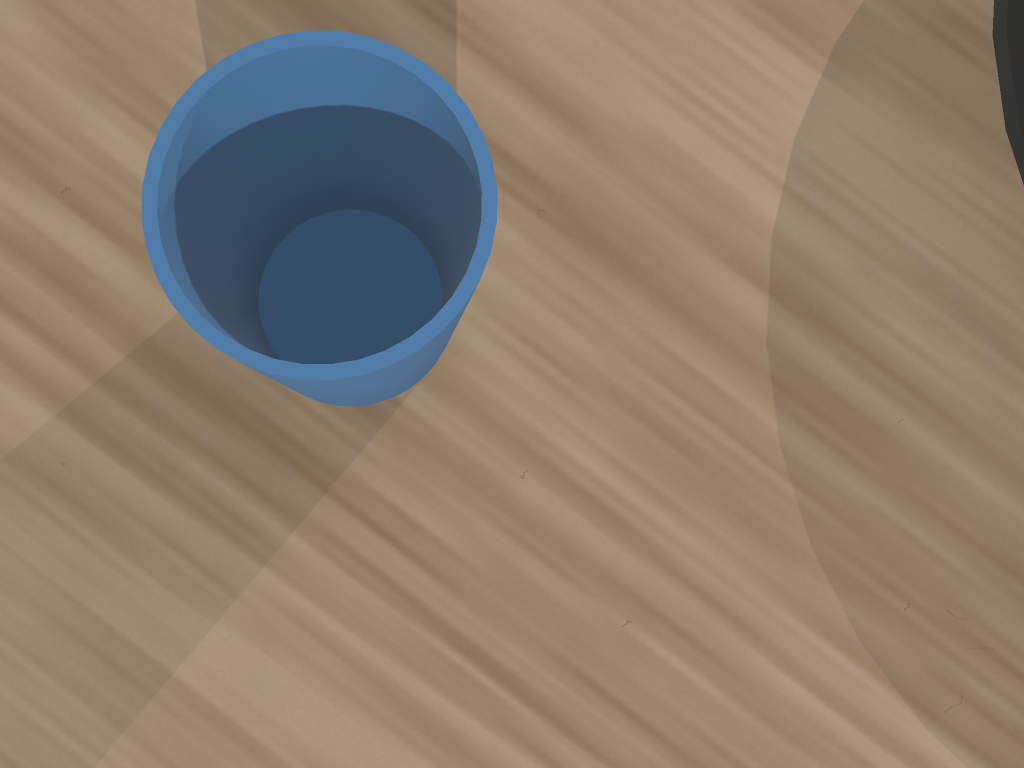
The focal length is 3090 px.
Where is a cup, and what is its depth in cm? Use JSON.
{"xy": [322, 212], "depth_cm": 70.2}
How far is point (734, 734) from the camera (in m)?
0.691
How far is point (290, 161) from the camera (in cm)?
66.0
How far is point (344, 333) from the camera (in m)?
0.699
